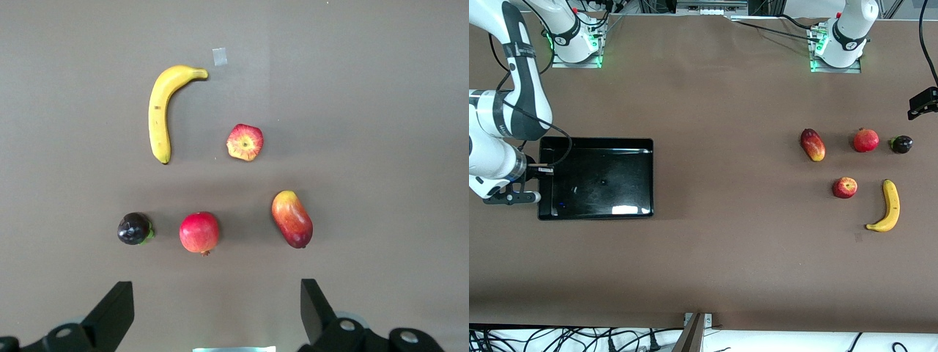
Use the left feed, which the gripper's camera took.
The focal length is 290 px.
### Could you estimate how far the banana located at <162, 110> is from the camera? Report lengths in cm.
51.3 cm

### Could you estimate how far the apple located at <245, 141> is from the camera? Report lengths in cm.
49.8 cm

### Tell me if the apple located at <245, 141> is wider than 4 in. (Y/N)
N

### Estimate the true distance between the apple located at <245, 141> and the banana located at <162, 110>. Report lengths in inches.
6.4 in

